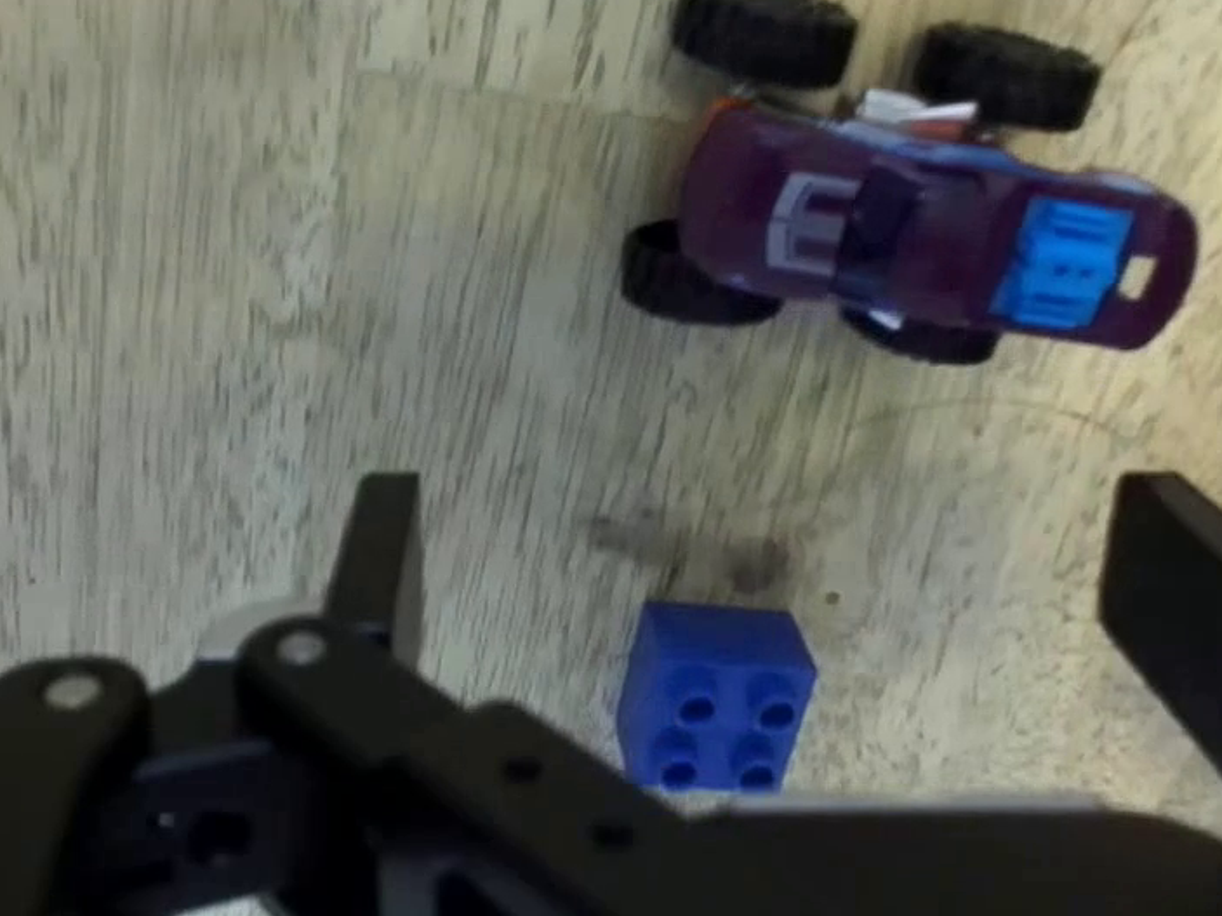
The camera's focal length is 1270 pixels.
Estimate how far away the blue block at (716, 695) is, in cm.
25.3
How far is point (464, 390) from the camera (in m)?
0.233
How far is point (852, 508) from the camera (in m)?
0.255
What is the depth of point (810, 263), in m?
0.182
